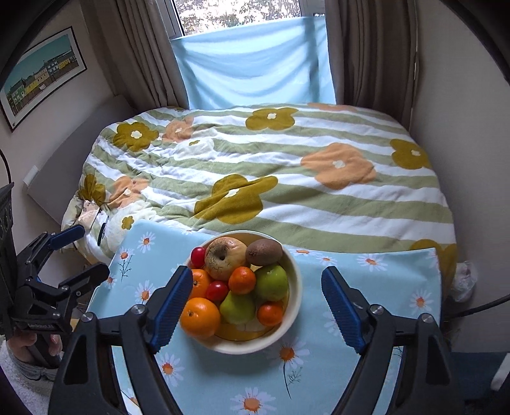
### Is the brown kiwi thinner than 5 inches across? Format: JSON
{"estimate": true}

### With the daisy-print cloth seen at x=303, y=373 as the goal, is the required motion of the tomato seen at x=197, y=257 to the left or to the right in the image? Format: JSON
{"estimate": "right"}

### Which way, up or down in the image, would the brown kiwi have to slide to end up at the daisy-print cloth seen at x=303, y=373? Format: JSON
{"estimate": "down"}

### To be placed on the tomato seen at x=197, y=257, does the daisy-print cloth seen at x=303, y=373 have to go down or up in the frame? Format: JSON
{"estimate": "up"}

